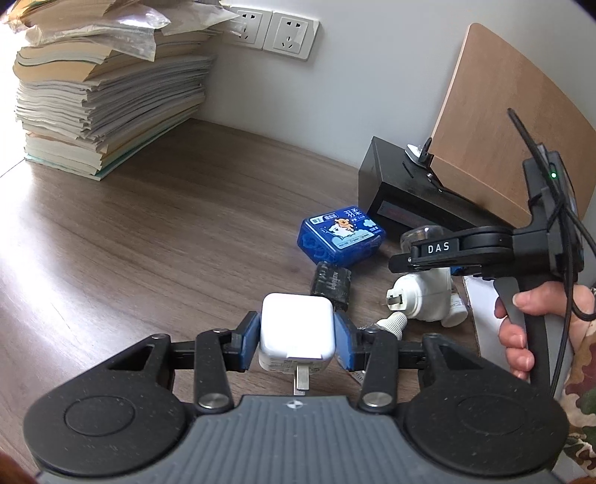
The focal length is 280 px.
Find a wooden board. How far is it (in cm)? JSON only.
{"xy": [495, 123], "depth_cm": 29.8}
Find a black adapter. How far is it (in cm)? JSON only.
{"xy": [331, 285], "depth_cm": 24.3}
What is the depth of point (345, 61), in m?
0.395
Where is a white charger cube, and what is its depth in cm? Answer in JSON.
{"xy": [295, 324], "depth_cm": 13.7}
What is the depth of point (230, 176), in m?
0.367
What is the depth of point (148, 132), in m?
0.358
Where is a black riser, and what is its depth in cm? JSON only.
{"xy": [391, 190], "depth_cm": 30.9}
